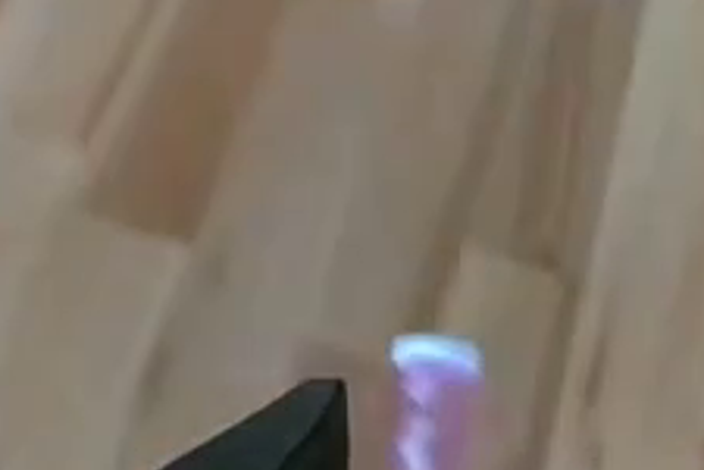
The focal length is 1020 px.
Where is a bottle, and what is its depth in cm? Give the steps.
Position in the image: (433, 430)
Edge pixels: (392, 448), (474, 448)
Apparent size = 474 - 392 = 82 px
Physical size ≈ 2.6 cm
Depth = focal length × physical size / apparent size = 1020 × 2.6 / 82 = 32.3 cm
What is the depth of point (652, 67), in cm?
40.3
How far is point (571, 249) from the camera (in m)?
0.36
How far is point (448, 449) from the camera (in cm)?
32.5
